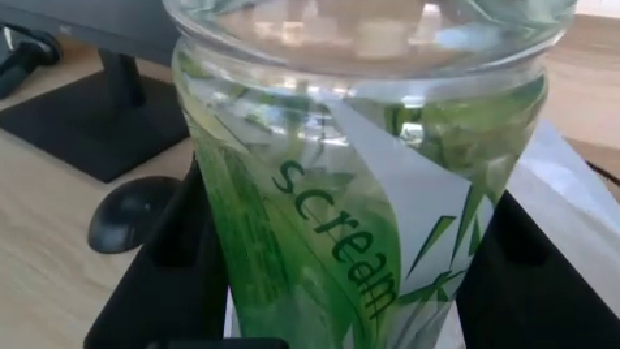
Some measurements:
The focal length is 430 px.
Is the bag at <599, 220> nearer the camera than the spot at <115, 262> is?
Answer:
Yes
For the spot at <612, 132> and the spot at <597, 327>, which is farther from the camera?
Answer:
The spot at <612, 132>
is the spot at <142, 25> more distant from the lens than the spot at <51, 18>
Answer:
No
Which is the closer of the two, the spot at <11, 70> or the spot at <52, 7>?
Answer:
The spot at <52, 7>
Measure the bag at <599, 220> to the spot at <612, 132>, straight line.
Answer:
~29.7 centimetres
